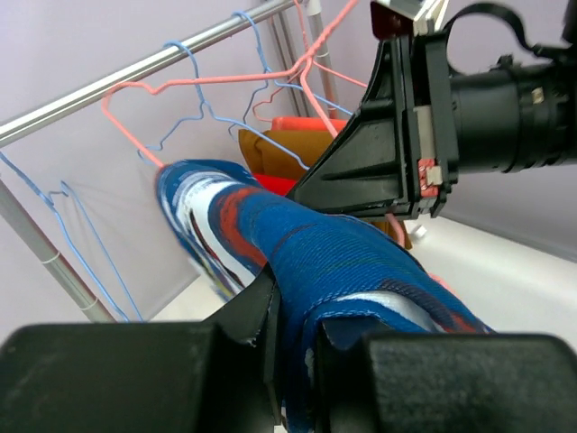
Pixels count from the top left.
Input: How far is the spot at x=68, y=229 from me, looking through this camera (mm)? No need to be exact.
Output: 598 millimetres
Input: What is the distance between the camera and the spot at x=308, y=229 (mm)? No need to be exact.
Output: 110 millimetres
Input: How much is the distance from the spot at x=531, y=279 to the spot at x=138, y=138 (mm)? No need to be exact.
Output: 719 millimetres
Input: Distance of the spot at x=531, y=279 from the lens (mm)? No need to be exact.
Output: 576 millimetres
Input: Find the distance between the spot at x=138, y=138 and the camera. Answer in mm. No need to be exact.
Output: 633 millimetres
Input: Depth estimate for the spot at x=381, y=318, please. Answer in mm. No need to be exact.
Output: 82 millimetres
